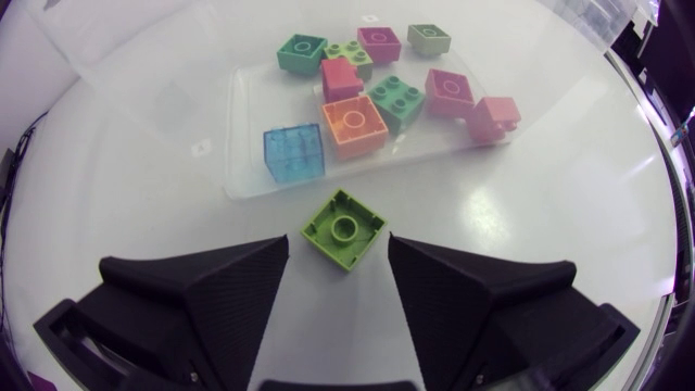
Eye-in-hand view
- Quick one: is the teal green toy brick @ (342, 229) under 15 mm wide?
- no
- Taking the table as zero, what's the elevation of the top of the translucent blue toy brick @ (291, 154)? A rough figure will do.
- 33 mm
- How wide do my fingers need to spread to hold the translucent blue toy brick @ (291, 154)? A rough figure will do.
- 31 mm
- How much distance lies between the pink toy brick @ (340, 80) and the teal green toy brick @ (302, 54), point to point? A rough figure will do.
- 56 mm
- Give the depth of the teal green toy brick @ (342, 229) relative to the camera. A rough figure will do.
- 125 mm
